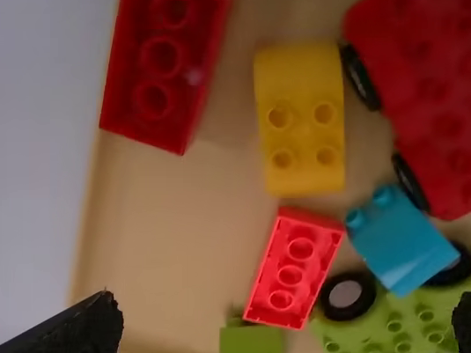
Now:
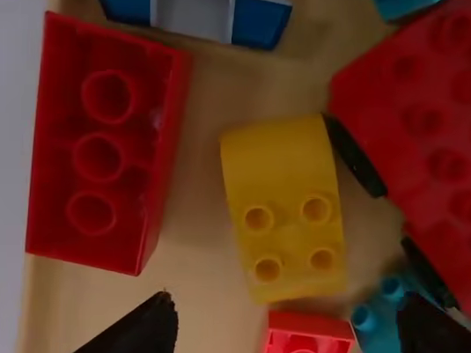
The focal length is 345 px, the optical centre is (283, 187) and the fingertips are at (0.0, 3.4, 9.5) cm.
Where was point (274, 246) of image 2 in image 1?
[289, 141]
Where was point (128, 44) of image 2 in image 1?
out of view
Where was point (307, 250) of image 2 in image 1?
[315, 147]
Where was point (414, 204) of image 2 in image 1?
[403, 118]
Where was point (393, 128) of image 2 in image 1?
[392, 51]
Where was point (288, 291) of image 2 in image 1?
[296, 183]
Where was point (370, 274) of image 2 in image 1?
[363, 184]
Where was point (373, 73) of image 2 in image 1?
[380, 5]
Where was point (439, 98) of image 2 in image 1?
[431, 30]
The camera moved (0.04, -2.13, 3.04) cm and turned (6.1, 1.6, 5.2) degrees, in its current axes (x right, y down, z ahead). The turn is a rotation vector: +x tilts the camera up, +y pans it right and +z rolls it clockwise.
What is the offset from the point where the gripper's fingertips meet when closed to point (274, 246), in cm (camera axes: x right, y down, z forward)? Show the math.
Match in image 1: (289, 141)
Lens distortion: small
With the camera's turn undone = (289, 141) rotated by (-6.1, -1.6, -5.2) degrees = (277, 178)
Parallax in y = 178 - 246 = -68 px
Pixels from centre = 178 - 187 = -9 px
Depth = (focal length · move down - pixels from centre · move ahead) / parallax = (345 · (-2.13) - (-9) · 3.04) / (-68) = (-734.85 - (-27.36)) / (-68) = -707.49 / (-68) = 10.4 cm
Right of the camera = (x - centre x) · depth / focal length = (274 - 283) · 10.4 / 345 = -0.3 cm
Down from the camera = (y - centre y) · depth / focal length = (246 - 187) · 10.4 / 345 = 1.8 cm
From the fingertips = (right, down, depth) - fingertips = (-0.3, 1.8, 10.4) - (0.0, 3.4, 9.5) = (-0.3, -1.6, 0.9) cm
Between the fingers? no
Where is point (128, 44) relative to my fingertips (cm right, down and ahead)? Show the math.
Match in image 1: out of view, so can't triangulate
Depth ≈ 8.8 cm
Right of the camera = (x - centre x) · depth / focal length = (128 - 283) · 8.8 / 345 = -4.0 cm
Down from the camera = (y - centre y) · depth / focal length = (44 - 187) · 8.8 / 345 = -3.6 cm
From the fingertips = (right, down, depth) - fingertips = (-4.0, -3.6, 8.8) - (0.0, 3.4, 9.5) = (-4.0, -7.0, -0.7) cm
Between the fingers? no
